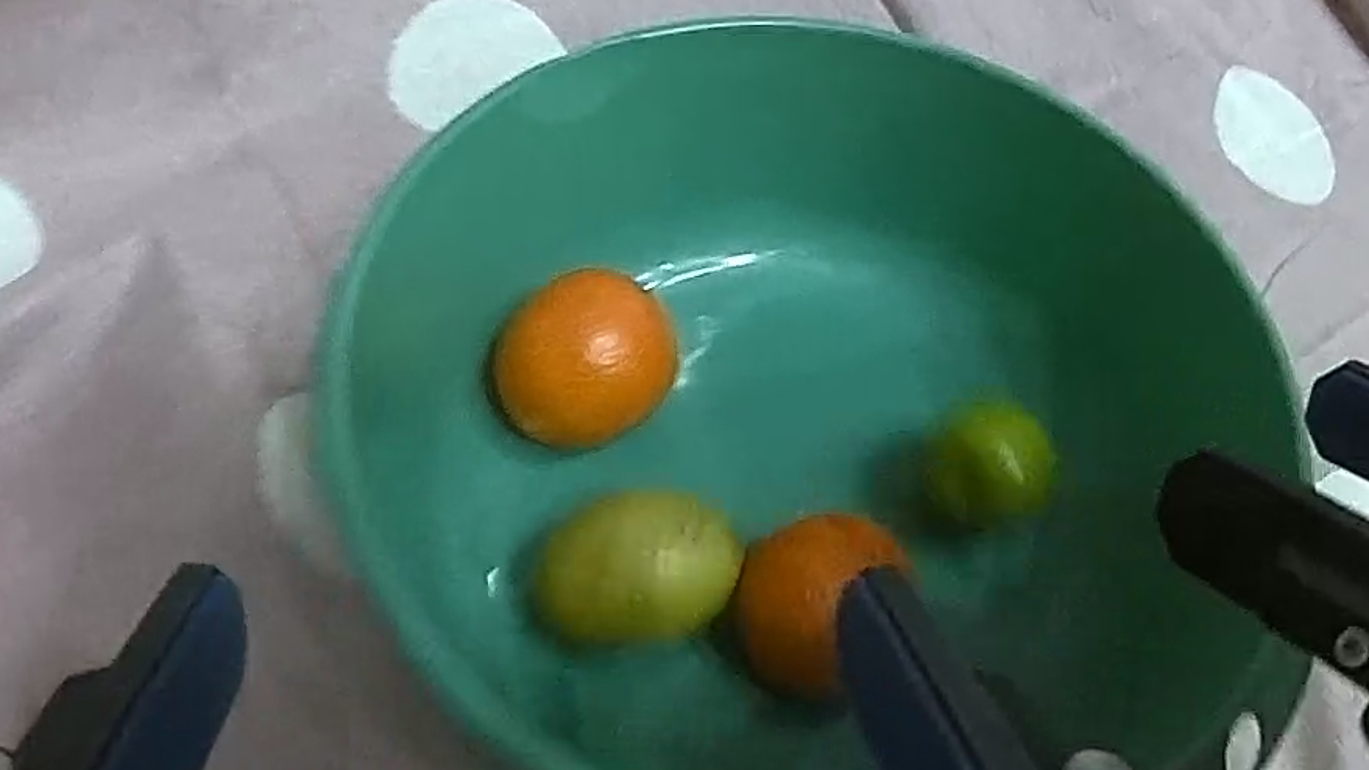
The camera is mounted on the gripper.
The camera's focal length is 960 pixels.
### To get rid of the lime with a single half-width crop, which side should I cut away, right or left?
right

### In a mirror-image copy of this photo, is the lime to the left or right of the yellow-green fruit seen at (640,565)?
left

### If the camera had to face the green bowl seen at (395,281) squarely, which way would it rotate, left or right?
left

